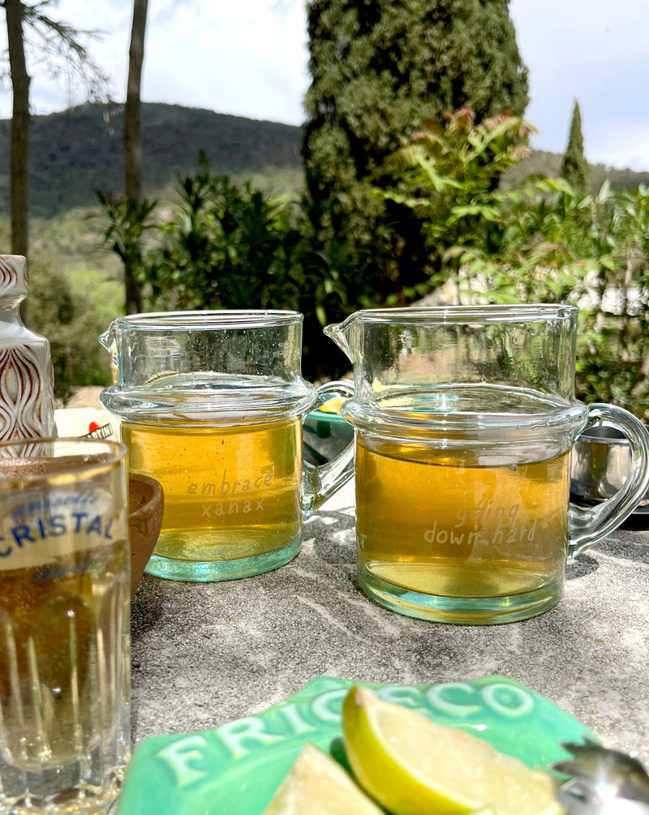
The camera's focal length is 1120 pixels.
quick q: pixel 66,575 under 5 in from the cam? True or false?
False
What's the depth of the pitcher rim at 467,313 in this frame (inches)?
17.6
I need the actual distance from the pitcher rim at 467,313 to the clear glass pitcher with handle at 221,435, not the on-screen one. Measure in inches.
4.6
